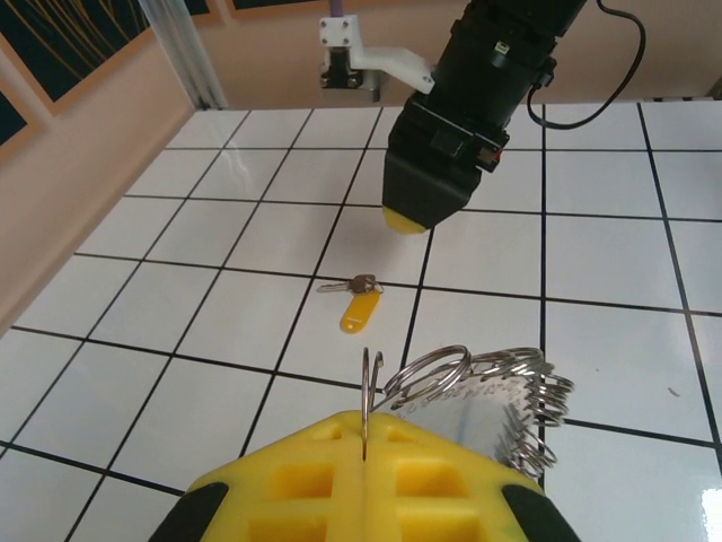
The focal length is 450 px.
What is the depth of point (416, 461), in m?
0.07
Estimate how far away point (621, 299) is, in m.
0.34
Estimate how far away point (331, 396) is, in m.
0.34
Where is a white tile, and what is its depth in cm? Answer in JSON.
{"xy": [81, 422], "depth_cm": 35.8}
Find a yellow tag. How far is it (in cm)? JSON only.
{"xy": [359, 311], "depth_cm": 38.0}
